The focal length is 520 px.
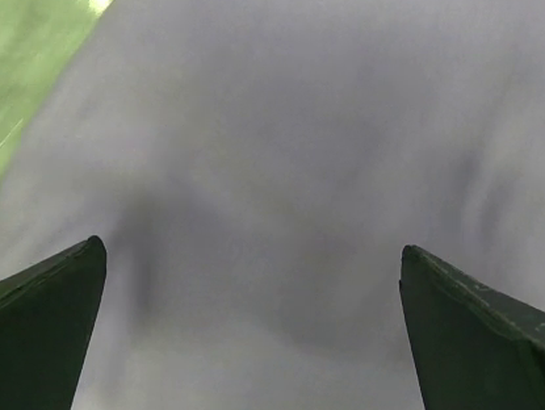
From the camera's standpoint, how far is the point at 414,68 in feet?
0.514

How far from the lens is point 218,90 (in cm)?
15.7

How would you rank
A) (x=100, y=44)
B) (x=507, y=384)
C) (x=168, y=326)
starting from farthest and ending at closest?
(x=168, y=326), (x=100, y=44), (x=507, y=384)

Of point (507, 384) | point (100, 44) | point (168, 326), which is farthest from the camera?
point (168, 326)

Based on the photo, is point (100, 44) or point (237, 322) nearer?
point (100, 44)

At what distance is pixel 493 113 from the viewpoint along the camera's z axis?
0.161 meters

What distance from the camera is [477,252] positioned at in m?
0.172

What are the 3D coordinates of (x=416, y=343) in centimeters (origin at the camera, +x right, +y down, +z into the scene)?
(3.7, 3.6, 13.3)

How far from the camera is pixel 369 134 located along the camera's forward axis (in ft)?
0.530

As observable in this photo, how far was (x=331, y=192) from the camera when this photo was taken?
0.544ft

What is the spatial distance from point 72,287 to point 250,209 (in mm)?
61

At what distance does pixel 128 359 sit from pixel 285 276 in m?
0.062

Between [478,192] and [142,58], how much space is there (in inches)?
4.51

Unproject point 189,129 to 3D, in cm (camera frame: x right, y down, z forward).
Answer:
(-2.6, -2.4, 16.0)

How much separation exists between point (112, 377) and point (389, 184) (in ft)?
0.381

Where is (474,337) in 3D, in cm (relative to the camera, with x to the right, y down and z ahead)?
(3.7, 2.4, 9.5)

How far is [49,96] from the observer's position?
156mm

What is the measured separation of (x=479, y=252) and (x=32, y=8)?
16.1 centimetres

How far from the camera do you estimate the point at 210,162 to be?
0.163 meters

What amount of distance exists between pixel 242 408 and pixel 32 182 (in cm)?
10.6

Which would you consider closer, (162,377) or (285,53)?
(285,53)

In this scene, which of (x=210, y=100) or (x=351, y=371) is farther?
(x=351, y=371)

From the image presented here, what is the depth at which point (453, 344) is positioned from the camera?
0.106m
